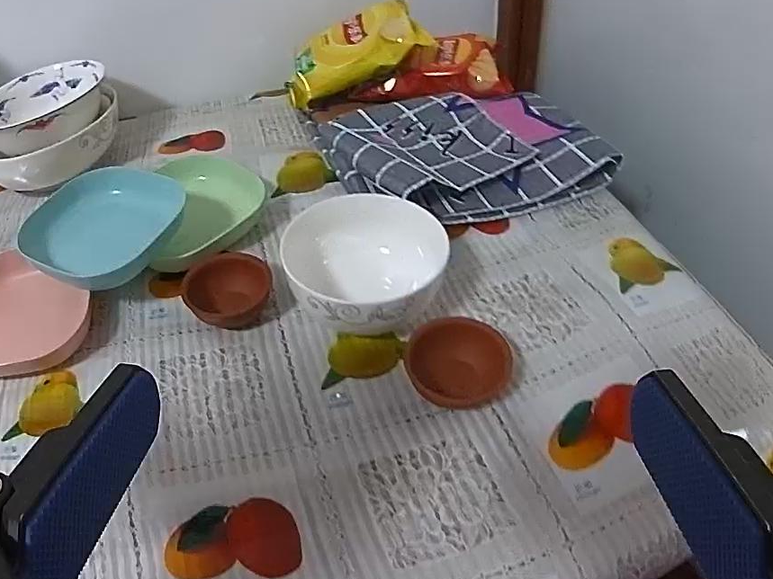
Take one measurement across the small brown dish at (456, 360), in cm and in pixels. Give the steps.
Real size ≈ 7.0 cm
Edge pixels: (406, 350), (509, 376)
Size in pixels = √((509 − 406)² + (376 − 350)²) = 106 px
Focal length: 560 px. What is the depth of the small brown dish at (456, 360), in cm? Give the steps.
Distance from the camera = focal length × real size / size in pixels = 560 × 7.0 / 106 = 37.0 cm
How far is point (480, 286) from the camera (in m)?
0.445
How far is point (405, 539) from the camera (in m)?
0.277
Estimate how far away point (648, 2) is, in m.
0.573
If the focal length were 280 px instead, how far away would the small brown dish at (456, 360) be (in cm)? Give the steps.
Distance from the camera = focal length × real size / size in pixels = 280 × 7.0 / 106 = 18.5 cm
